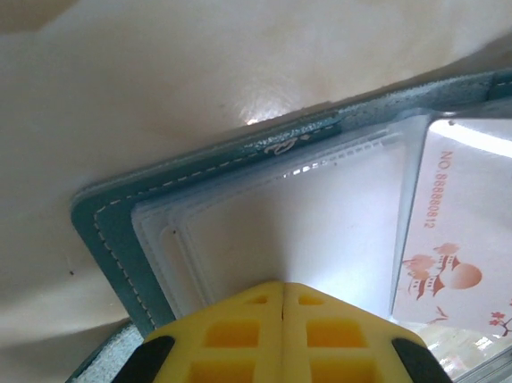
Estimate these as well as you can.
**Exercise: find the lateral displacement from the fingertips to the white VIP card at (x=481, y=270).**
right: 62 millimeters

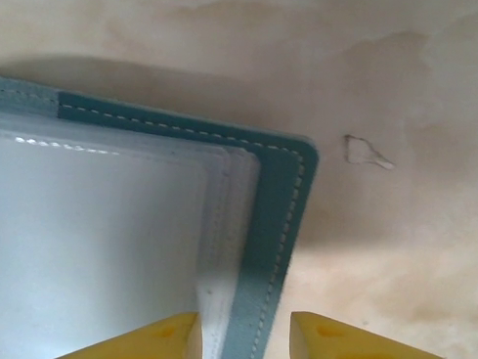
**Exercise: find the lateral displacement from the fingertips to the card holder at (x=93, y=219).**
left: 38 millimeters

